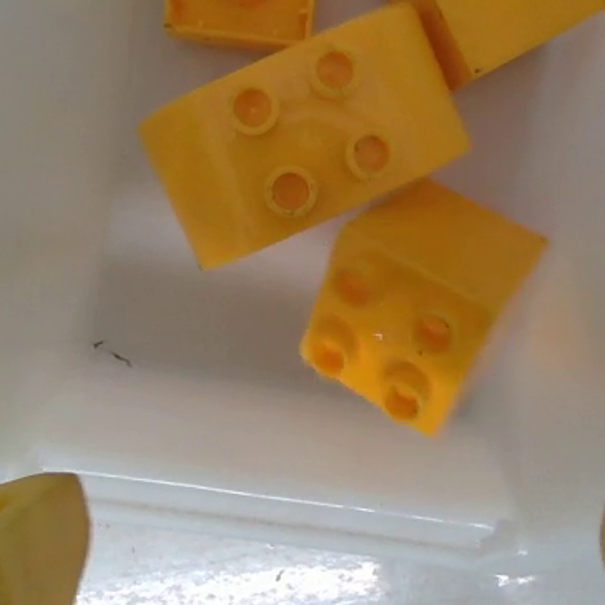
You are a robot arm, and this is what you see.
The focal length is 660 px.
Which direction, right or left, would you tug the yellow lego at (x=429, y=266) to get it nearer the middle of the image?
left
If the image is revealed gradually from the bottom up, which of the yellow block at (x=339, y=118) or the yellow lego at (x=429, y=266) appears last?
the yellow block
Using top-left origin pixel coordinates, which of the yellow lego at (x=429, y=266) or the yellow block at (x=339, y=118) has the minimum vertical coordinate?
the yellow block
